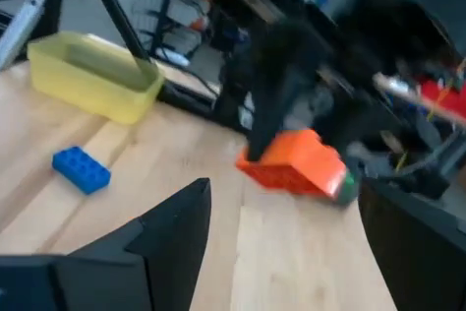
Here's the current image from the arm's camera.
Question: How wide is the blue block at (76,164), so I know how far to open the claw?
A. 3 cm
B. 2 cm
Answer: A. 3 cm

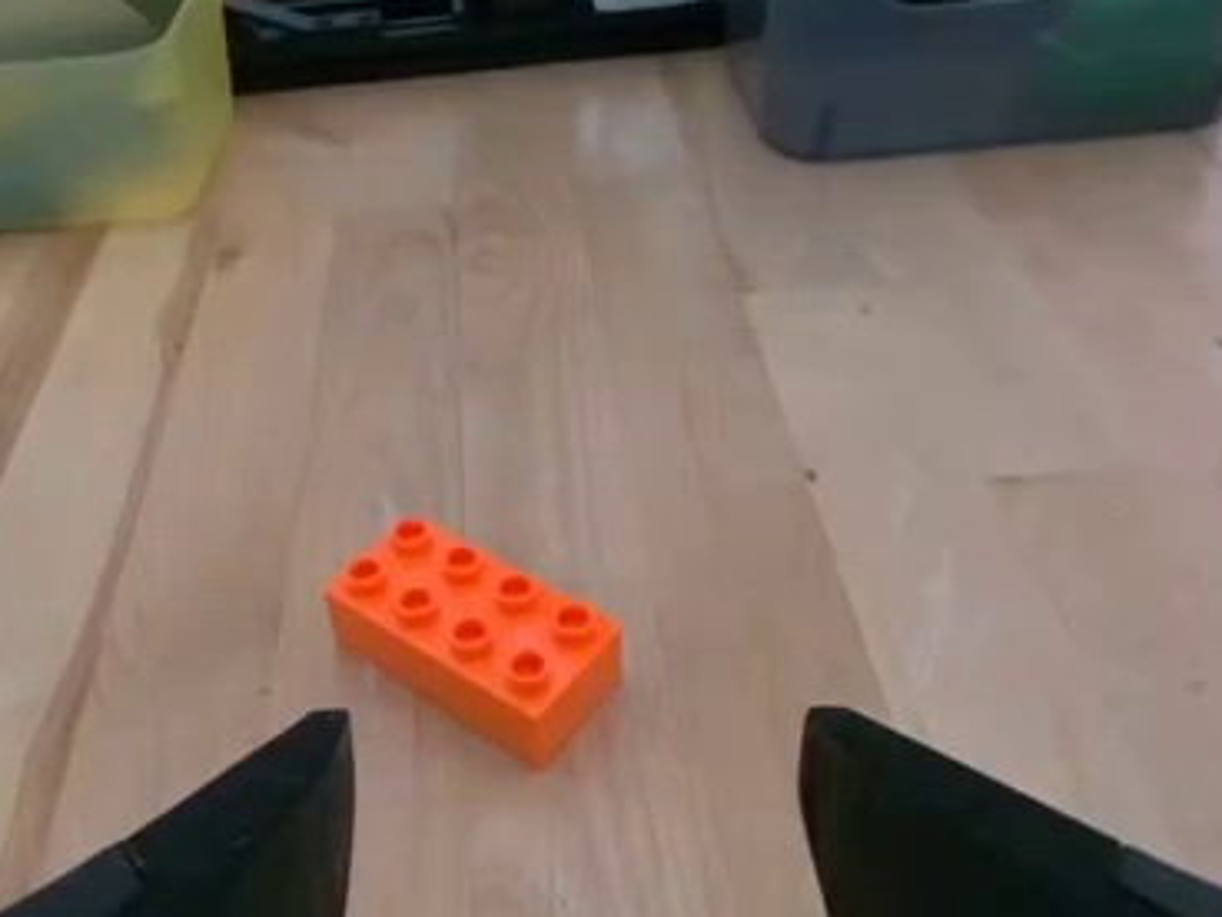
Question: How wide is the orange block, so I know how far to open the claw? No need to be exact.
Answer: 3 cm

